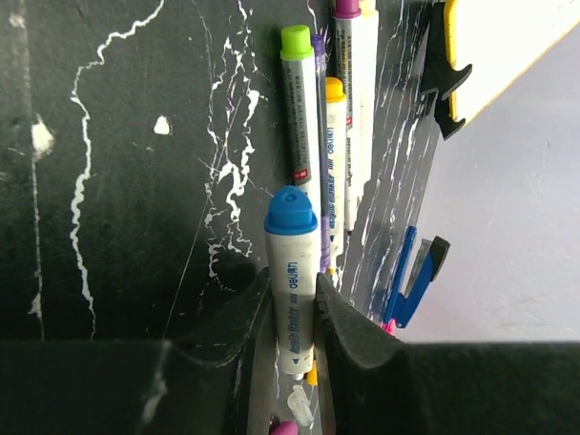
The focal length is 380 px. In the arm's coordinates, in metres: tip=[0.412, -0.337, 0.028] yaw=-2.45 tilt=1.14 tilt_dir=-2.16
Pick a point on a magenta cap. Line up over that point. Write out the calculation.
Magenta cap: at (344, 13)
Spot straight below the gripper: (268, 270)
Gap right in the image ≈ 0.053 m
Gap up in the image ≈ 0.088 m
Image right, in the arm's axes = (cos(yaw), sin(yaw)) = (cos(-2.45), sin(-2.45)) = (-0.770, -0.638)
Image up, in the arm's axes = (-sin(yaw), cos(yaw)) = (0.638, -0.770)
Move = gap right * image right + gap up * image up = 0.053 * (-0.770, -0.638) + 0.088 * (0.638, -0.770) = (0.015, -0.102) m
Target = tip + move = (0.412, -0.337) + (0.015, -0.102) = (0.427, -0.439) m
Length of the move = sqrt(0.015^2 + (-0.102)^2) = 0.103 m
Lined up before the move (within 0.02 m)? 0.103 >= 0.02, so no
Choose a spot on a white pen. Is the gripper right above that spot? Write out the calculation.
White pen: at (291, 221)
Spot straight below the gripper: (268, 270)
Gap right in the image ≈ -0.026 m (measured in the arm's xy plane; from this camera angle, the point appears right of the landing spot)
Gap up in the image ≈ 0.047 m
Image right, in the arm's axes = (cos(yaw), sin(yaw)) = (cos(-2.45), sin(-2.45)) = (-0.770, -0.638)
Image up, in the arm's axes = (-sin(yaw), cos(yaw)) = (0.638, -0.770)
Move = gap right * image right + gap up * image up = -0.026 * (-0.770, -0.638) + 0.047 * (0.638, -0.770) = (0.050, -0.020) m
Target = tip + move = (0.412, -0.337) + (0.050, -0.020) = (0.462, -0.357) m
Length of the move = sqrt(0.050^2 + (-0.020)^2) = 0.054 m
Lined up (within 0.02 m)? 0.054 >= 0.02, so no
